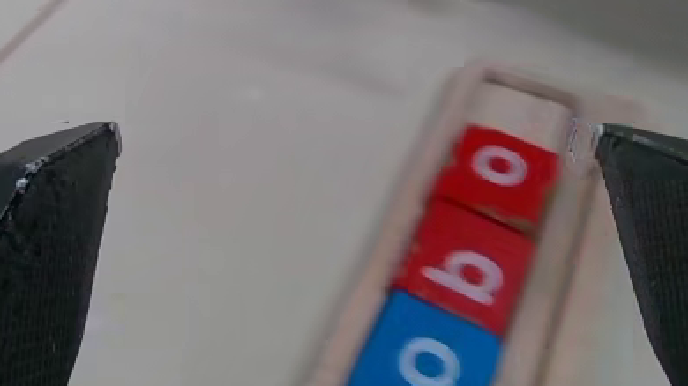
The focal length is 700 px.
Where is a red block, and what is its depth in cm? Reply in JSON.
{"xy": [464, 267], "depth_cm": 18.9}
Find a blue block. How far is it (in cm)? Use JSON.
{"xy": [426, 367], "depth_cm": 17.2}
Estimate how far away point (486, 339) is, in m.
0.18
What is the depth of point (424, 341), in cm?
17.6
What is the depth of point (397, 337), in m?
0.18
